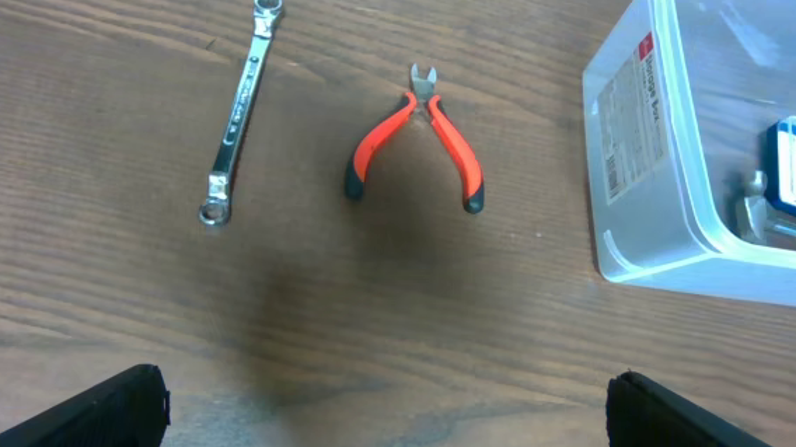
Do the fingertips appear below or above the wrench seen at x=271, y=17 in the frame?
The fingertips appear below the wrench seen at x=271, y=17 in the frame.
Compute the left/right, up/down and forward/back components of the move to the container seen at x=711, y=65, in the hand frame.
It needs 23.6 cm right, 3.8 cm up and 27.9 cm forward.
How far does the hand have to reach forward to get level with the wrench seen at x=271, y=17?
26.6 cm along the approach axis.
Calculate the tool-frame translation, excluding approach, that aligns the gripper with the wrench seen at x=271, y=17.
The sideways and vertical offset from the gripper's axis to the wrench seen at x=271, y=17 is 7.8 cm left and 6.8 cm up.
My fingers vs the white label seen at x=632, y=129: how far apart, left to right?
12.5 cm right to line up with the white label seen at x=632, y=129.
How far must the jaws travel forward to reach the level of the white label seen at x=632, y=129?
Roughly 16.0 cm ahead of the tips.
